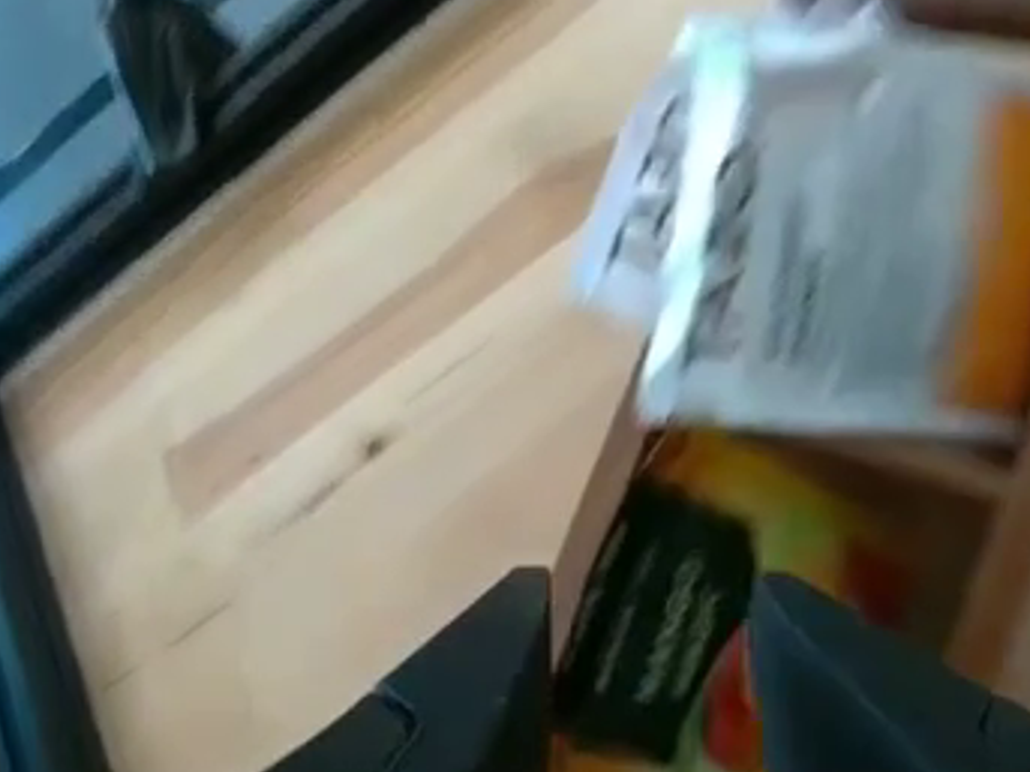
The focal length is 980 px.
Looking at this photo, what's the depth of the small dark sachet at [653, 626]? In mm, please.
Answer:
Maybe 162mm.
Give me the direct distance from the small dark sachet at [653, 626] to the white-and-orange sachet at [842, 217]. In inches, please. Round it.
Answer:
About 3in apart.
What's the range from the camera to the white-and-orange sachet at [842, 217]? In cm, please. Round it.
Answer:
Estimated at 15cm.
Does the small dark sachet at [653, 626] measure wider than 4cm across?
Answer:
no
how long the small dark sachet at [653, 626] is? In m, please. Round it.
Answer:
I'd say 0.04m.
